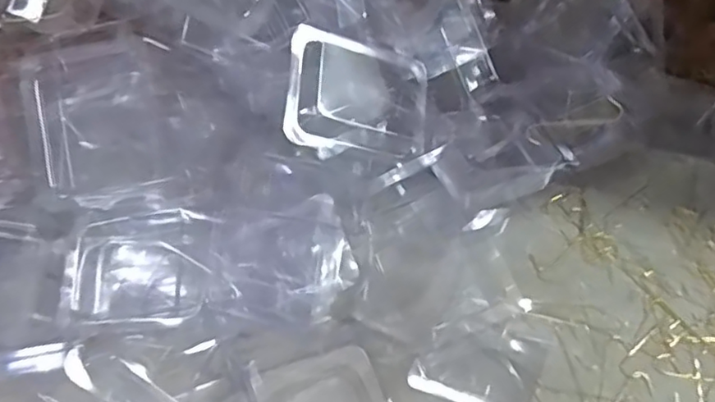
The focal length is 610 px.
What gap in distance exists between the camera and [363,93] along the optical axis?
1.301ft

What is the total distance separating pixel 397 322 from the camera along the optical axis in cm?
37.7

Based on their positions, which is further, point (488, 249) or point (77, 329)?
point (488, 249)

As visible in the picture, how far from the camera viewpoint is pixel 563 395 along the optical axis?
341 mm

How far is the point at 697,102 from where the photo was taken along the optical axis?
518 mm

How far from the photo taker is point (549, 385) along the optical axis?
13.58 inches

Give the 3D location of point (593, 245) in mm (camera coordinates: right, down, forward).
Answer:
(163, 31, 421)

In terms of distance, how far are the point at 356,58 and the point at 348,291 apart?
0.483 feet

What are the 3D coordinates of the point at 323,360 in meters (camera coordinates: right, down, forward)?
(-0.020, 0.094, 0.358)

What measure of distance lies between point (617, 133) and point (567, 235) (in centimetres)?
11.6

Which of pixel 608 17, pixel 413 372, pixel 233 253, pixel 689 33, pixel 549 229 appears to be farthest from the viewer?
pixel 689 33

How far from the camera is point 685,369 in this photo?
354 millimetres

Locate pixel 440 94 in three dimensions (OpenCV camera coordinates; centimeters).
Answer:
(5.9, -7.5, 43.4)

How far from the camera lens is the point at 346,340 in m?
0.366

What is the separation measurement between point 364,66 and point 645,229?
0.231 m

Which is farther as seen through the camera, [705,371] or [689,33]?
[689,33]

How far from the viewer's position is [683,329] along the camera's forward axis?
0.374 meters

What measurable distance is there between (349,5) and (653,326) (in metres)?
0.281

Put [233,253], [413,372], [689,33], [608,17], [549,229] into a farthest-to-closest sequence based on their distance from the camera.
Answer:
[689,33] → [608,17] → [549,229] → [233,253] → [413,372]

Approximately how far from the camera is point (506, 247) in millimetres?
420

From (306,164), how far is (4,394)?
221 mm

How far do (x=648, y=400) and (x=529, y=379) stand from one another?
0.067m
